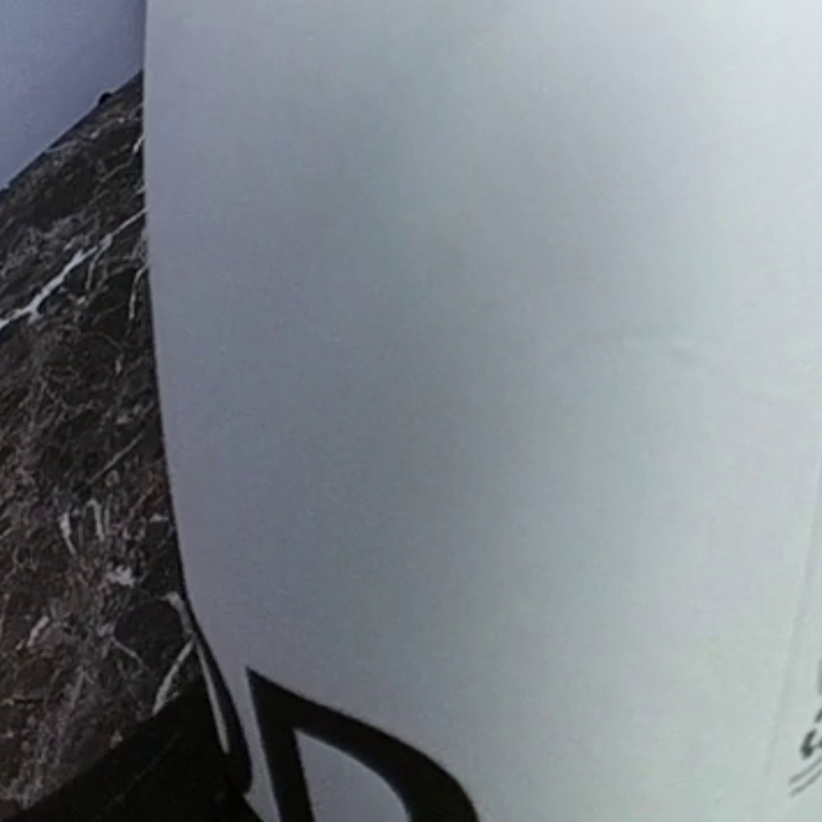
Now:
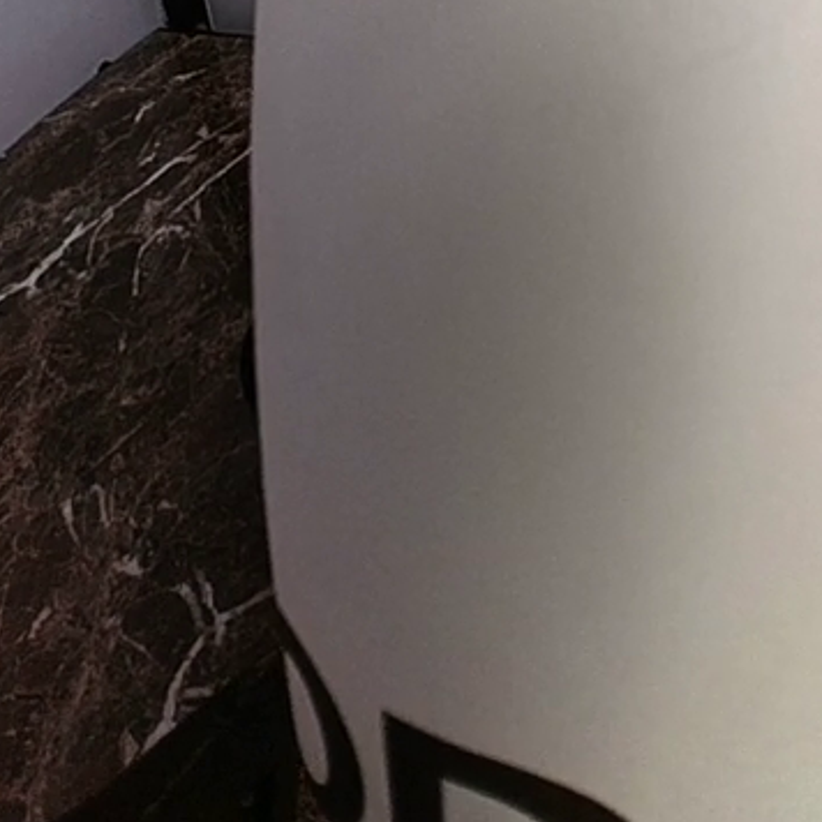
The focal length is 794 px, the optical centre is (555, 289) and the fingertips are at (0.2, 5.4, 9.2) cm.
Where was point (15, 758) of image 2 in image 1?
[12, 759]
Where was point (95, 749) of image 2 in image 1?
[87, 750]
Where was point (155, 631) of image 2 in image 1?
[146, 638]
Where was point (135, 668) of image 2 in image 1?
[126, 673]
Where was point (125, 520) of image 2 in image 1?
[119, 533]
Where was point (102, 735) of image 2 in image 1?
[94, 737]
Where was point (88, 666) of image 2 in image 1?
[83, 671]
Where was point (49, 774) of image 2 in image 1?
[45, 774]
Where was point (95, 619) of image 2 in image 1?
[90, 627]
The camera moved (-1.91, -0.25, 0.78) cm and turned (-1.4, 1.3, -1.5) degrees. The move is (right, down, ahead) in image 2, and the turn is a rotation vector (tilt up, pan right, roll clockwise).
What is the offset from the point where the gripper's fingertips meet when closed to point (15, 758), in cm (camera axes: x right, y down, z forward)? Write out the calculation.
Same point in image 1: (12, 759)
Lens distortion: too large to triangulate
Depth by eye ≈ 20.8 cm
Right of the camera ≈ -19.8 cm
Down from the camera ≈ 17.2 cm
From the fingertips = (right, down, depth) − fingertips = (-19.8, 17.2, 20.8) − (0.2, 5.4, 9.2) = (-20.0, 11.8, 11.6) cm
Between the fingers? no
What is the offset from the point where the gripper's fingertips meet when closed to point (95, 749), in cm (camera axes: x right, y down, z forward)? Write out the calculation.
Same point in image 1: (87, 750)
Lens distortion: too large to triangulate
Depth by eye ≈ 21.7 cm
Right of the camera ≈ -16.4 cm
Down from the camera ≈ 16.4 cm
From the fingertips = (right, down, depth) − fingertips = (-16.4, 16.4, 21.7) − (0.2, 5.4, 9.2) = (-16.6, 11.0, 12.5) cm
Between the fingers? no
